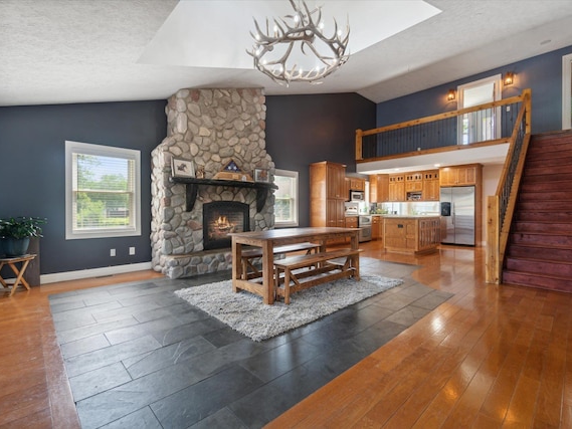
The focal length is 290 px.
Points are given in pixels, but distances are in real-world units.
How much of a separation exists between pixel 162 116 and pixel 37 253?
9.28 ft

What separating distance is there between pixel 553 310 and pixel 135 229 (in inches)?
223

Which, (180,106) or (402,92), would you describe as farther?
(402,92)

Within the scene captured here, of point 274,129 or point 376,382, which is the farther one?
point 274,129

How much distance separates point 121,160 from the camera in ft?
15.4

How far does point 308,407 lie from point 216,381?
1.96ft

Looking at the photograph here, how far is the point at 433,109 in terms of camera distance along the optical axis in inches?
342

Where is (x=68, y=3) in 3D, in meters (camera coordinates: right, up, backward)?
(-1.62, 1.57, -2.12)

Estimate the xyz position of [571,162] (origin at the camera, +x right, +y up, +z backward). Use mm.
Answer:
(5014, 916, -5046)

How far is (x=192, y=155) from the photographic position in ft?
16.1

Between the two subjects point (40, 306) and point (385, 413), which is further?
point (40, 306)

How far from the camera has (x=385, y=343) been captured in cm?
225

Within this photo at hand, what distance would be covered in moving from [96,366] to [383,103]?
1035 cm

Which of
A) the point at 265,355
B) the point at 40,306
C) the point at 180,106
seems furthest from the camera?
the point at 180,106

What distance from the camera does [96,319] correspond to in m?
2.75

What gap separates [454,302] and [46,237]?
5.35m

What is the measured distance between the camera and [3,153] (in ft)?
12.1

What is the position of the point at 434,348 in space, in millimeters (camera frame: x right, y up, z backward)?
(1118, -1006, -2154)

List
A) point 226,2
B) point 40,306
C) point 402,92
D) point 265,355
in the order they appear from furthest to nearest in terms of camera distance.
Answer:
point 402,92
point 226,2
point 40,306
point 265,355

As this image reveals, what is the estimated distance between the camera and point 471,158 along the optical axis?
6691 mm

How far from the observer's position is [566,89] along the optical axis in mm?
6581

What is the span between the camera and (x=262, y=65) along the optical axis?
125 inches

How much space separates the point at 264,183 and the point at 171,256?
6.99 ft
